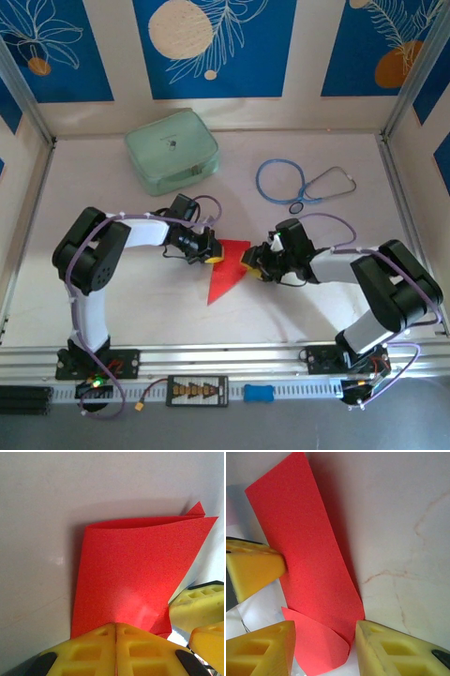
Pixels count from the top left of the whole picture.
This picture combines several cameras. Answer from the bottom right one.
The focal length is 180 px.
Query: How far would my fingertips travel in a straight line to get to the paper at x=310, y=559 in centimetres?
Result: 4.0
